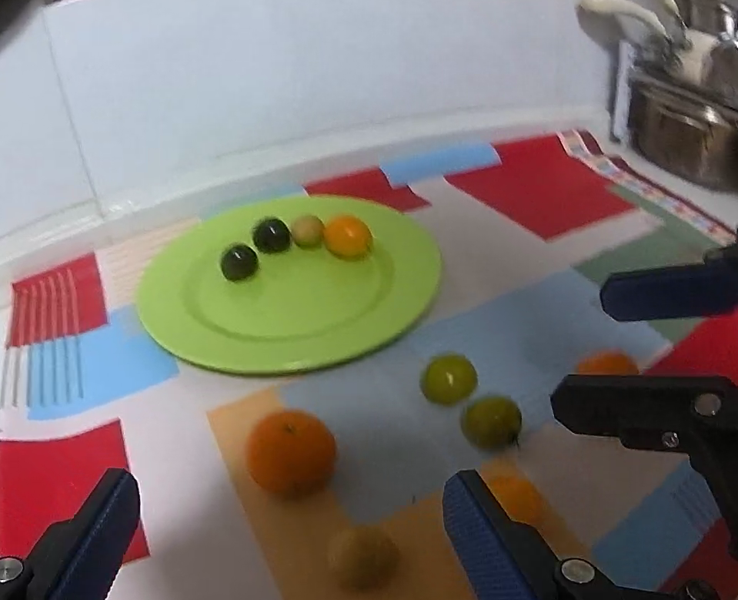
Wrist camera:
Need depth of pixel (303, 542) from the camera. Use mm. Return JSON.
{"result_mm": 186}

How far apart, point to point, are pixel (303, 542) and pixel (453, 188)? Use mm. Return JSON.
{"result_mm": 386}

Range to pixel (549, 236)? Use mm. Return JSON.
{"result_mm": 401}

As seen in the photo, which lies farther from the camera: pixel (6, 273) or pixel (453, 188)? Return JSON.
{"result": "pixel (453, 188)"}

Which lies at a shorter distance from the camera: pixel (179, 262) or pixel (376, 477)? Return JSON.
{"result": "pixel (376, 477)"}

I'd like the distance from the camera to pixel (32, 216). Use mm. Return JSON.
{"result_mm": 340}

